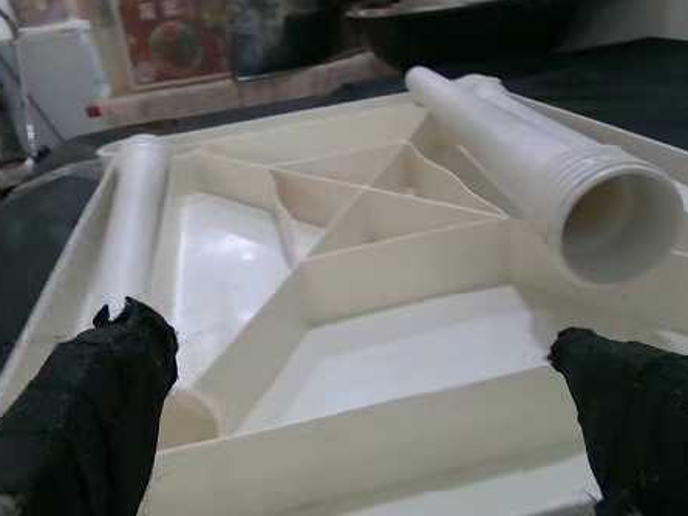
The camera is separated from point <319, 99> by 783 mm.
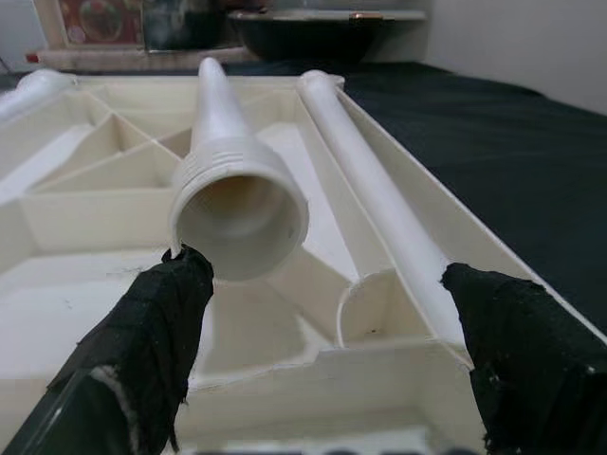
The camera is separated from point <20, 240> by 187 mm.
